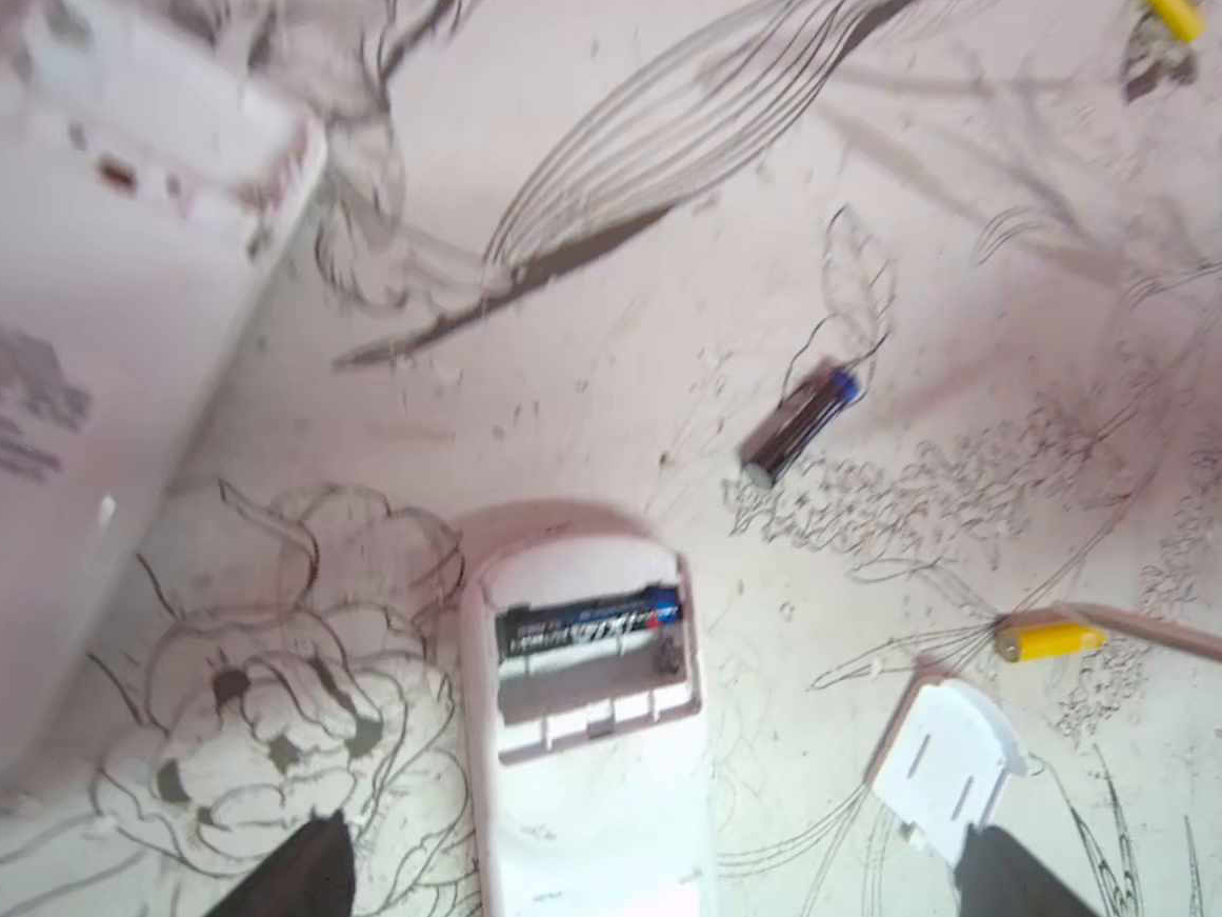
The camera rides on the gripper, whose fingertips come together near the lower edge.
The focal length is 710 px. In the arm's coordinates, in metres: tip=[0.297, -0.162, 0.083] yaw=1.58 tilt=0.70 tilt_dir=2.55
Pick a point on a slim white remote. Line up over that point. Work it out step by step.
Slim white remote: at (600, 832)
Where the gripper would land: (515, 748)
Offset right in the picture ≈ 0.020 m
Offset up in the picture ≈ -0.019 m
Picture right, in the arm's axes = (cos(yaw), sin(yaw)) = (cos(1.58), sin(1.58)) = (-0.009, 1.000)
Picture up, in the arm's axes = (-sin(yaw), cos(yaw)) = (-1.000, -0.009)
Move = offset right × picture right + offset up × picture up = 0.020 × (-0.009, 1.000) + (-0.019) × (-1.000, -0.009) = (0.019, 0.020) m
Target = tip + move = (0.297, -0.162) + (0.019, 0.020) = (0.316, -0.142) m
Distance to move = √(0.019² + 0.020²) = 0.028 m
Lined up before the move (within 0.02 m)? 0.028 ≥ 0.02, so no
